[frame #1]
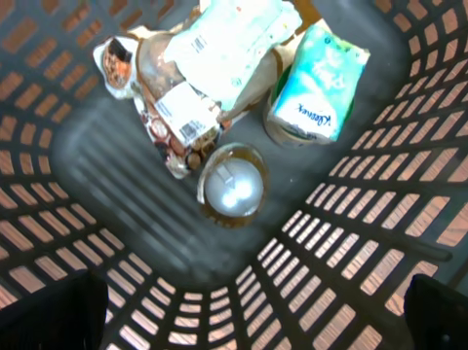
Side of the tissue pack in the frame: right.
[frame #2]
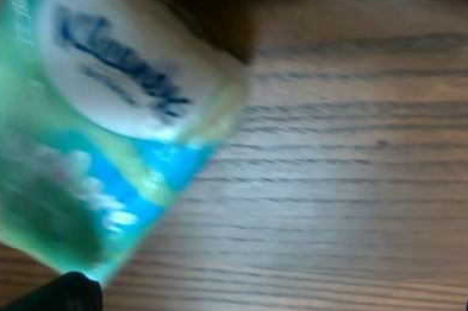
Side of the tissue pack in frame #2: left.
